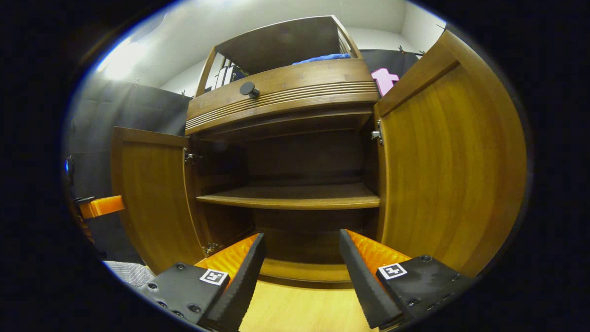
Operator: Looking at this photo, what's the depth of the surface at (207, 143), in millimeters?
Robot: The surface at (207, 143) sits 516 millimeters from the camera.
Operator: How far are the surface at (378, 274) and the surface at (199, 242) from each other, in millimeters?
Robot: In the real scene, the surface at (378, 274) and the surface at (199, 242) are separated by 564 millimeters, point to point.
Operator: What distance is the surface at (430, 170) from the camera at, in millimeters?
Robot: The distance from the camera to the surface at (430, 170) is 125 millimeters.
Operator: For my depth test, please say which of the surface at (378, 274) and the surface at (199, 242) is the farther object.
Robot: Between the surface at (378, 274) and the surface at (199, 242), the greater distance from the camera belongs to the surface at (199, 242).
